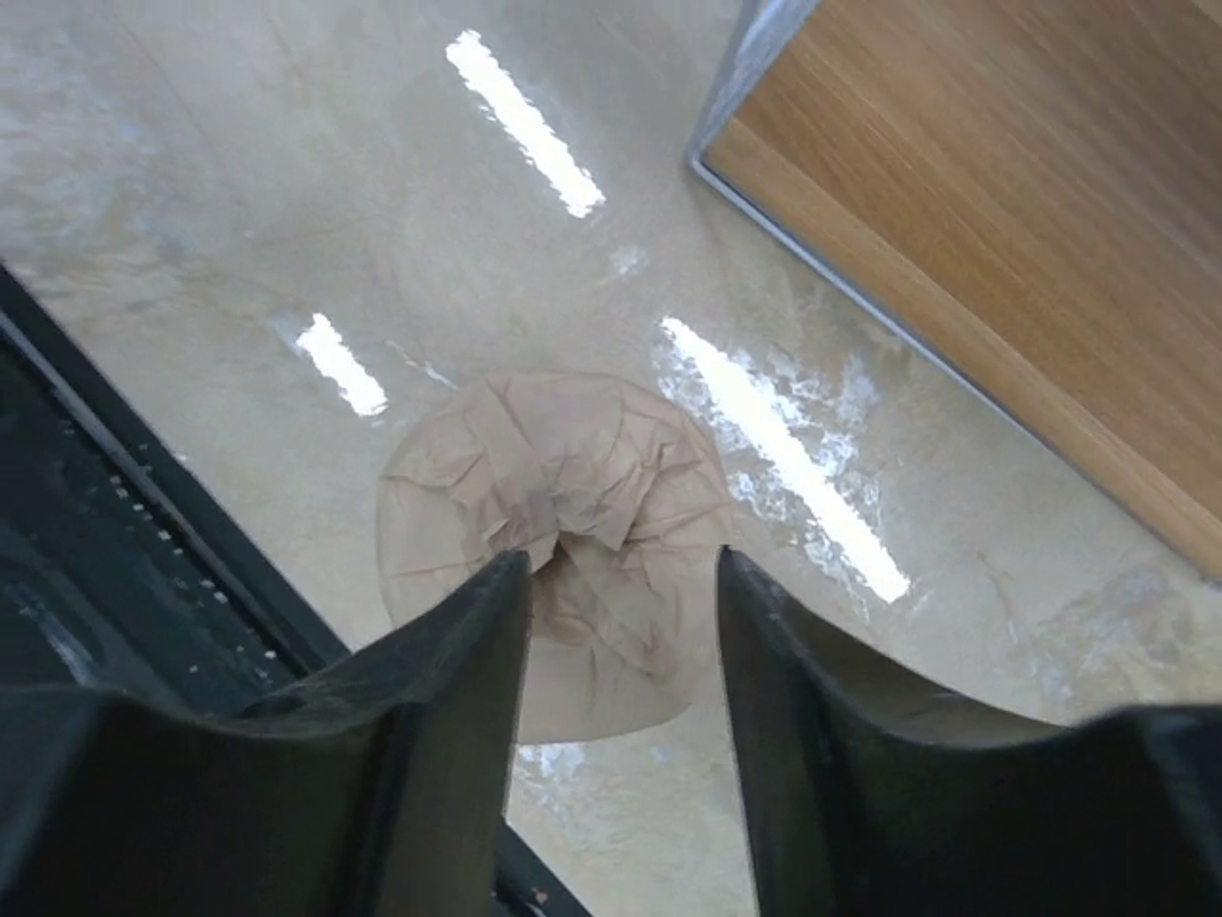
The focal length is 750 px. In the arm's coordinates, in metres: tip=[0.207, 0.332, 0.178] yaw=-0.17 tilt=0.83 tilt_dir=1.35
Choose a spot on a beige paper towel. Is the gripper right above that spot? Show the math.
Beige paper towel: pixel (579, 469)
Where the gripper would land: (612, 535)
Gap right in the picture ≈ -0.009 m
Gap up in the picture ≈ 0.017 m
Picture right, in the arm's axes = (cos(yaw), sin(yaw)) = (cos(-0.17), sin(-0.17)) = (0.986, -0.169)
Picture up, in the arm's axes = (-sin(yaw), cos(yaw)) = (0.169, 0.986)
Move = gap right · picture right + gap up · picture up = -0.009 · (0.986, -0.169) + 0.017 · (0.169, 0.986) = (-0.006, 0.018) m
Target = tip + move = (0.207, 0.332) + (-0.006, 0.018) = (0.201, 0.350) m
Length of the move = √((-0.006)² + 0.018²) = 0.019 m
Lined up (within 0.02 m)? 0.019 < 0.02, so yes
